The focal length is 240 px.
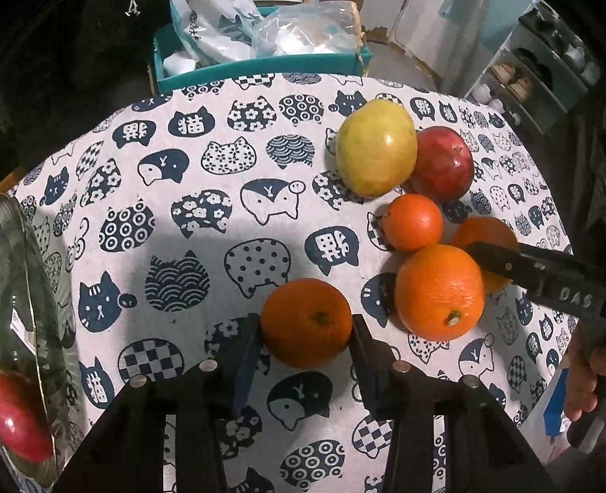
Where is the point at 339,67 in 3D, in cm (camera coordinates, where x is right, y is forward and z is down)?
(5.9, 31.5, -29.1)

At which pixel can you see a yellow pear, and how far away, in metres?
(376, 147), 0.146 metres

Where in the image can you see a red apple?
(443, 163)

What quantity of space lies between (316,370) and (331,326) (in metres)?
0.053

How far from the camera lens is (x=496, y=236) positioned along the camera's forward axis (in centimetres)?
13.8

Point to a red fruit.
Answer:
[14, 417]

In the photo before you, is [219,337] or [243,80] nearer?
[219,337]

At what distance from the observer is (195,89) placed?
170 millimetres

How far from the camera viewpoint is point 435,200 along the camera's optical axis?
0.605 feet

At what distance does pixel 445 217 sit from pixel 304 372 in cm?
18.5

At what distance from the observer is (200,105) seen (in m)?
0.170

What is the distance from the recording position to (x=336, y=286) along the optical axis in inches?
6.14

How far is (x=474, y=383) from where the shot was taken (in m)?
0.057

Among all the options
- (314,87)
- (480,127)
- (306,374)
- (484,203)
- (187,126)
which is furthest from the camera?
(480,127)

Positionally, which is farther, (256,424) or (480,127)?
(480,127)

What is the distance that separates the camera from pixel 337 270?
16.0cm

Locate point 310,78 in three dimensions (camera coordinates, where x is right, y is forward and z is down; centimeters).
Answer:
(0.7, 19.9, -16.6)

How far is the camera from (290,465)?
10.0cm

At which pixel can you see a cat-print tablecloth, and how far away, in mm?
[210,211], 150 mm

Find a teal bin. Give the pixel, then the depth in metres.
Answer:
(265, 64), 0.263 metres

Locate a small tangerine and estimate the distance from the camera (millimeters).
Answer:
(412, 223), 146 millimeters

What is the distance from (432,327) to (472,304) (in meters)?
0.028

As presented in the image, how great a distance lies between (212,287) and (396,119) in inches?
6.45
